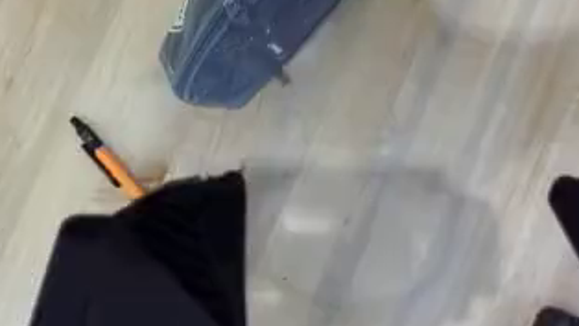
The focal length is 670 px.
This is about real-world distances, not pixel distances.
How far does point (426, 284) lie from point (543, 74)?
7.00 inches

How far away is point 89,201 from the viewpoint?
505 millimetres

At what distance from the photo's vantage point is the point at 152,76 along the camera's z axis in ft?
1.69

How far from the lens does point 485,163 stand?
19.80 inches

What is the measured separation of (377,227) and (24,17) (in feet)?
1.05

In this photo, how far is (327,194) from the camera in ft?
1.65

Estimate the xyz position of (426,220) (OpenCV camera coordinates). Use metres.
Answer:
(0.100, 0.042, 0.500)

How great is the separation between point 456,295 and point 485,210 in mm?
65

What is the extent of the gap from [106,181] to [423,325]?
0.843 feet

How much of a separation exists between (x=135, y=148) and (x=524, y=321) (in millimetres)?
310

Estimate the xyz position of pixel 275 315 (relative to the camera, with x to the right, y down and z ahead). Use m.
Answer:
(-0.011, 0.111, 0.494)

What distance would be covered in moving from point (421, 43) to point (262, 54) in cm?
12.6

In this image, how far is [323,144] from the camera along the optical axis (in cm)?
50.6

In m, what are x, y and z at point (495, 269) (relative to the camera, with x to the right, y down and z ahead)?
(0.147, 0.076, 0.496)

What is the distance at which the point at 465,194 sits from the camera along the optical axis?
0.50m

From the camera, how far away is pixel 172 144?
0.51 metres

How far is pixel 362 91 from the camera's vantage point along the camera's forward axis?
510 mm

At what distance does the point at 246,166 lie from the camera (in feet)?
1.66
